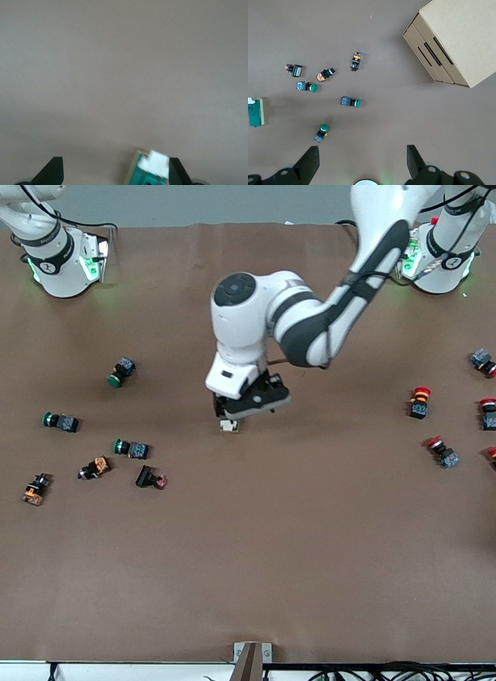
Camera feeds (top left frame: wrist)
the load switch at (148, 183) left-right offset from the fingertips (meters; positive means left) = -0.04
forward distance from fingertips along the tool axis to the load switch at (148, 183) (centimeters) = 6
